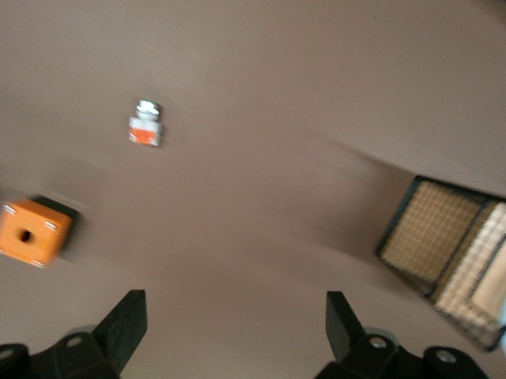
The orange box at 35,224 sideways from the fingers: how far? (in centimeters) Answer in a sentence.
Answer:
The left-right offset of the orange box at 35,224 with respect to the end effector is 30.4 cm to the left.
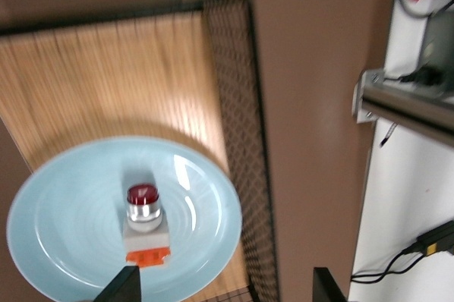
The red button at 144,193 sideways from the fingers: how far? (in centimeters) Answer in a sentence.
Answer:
The left-right offset of the red button at 144,193 with respect to the end effector is 7.4 cm to the left.
